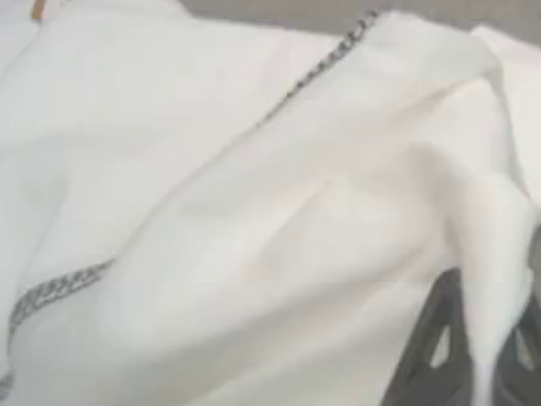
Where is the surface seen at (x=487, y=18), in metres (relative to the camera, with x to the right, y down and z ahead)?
(0.093, -0.082, 0.262)

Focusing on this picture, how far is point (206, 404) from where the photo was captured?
13.8 centimetres

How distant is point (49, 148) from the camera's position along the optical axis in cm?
18.6

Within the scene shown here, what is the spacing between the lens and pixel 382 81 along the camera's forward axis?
146 millimetres

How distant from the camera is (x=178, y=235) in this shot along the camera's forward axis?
0.138 metres

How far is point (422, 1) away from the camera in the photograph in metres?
0.280

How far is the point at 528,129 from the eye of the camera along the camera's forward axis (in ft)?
0.633

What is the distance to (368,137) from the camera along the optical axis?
0.142 meters

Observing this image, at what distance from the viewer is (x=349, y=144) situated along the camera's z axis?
14.1 centimetres

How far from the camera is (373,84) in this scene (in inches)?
5.75
